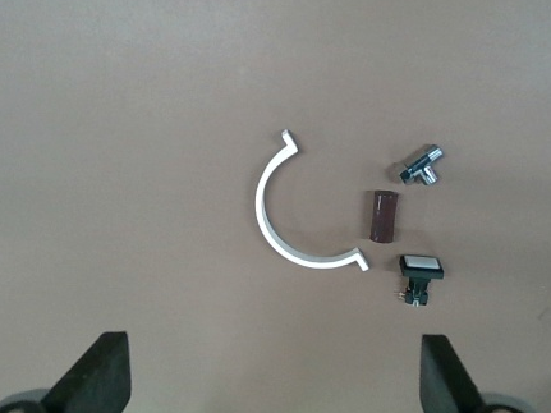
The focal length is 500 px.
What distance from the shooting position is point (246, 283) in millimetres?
662

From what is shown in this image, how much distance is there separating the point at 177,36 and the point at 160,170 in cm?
16.6

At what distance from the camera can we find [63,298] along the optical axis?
2.266ft

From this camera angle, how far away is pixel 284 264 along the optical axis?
650 mm

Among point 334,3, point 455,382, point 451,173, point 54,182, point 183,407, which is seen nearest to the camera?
point 455,382

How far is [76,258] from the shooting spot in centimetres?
67.4

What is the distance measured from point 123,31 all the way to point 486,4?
1.411ft

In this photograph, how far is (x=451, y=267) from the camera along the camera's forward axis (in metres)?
0.63

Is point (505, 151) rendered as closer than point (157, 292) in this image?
Yes

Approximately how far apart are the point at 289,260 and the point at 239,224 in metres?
0.08

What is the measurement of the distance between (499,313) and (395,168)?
24.1 centimetres

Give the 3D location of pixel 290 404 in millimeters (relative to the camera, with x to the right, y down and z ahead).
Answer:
(22, 274, 702)

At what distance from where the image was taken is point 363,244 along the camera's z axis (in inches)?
24.96

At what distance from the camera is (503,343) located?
65.2cm

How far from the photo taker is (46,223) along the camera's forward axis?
0.67 m

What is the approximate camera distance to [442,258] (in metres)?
0.63

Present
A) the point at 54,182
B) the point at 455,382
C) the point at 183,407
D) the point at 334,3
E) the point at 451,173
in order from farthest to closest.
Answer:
the point at 183,407
the point at 54,182
the point at 451,173
the point at 334,3
the point at 455,382

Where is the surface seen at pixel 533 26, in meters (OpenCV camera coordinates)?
(0.302, -0.210, 0.547)

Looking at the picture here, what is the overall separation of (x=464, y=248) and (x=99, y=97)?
19.53 inches

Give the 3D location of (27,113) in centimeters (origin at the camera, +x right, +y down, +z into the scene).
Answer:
(-30.9, -11.7, 62.9)

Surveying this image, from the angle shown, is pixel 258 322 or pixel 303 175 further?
pixel 258 322

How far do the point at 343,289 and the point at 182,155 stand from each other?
0.884 feet

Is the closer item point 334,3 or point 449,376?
point 449,376
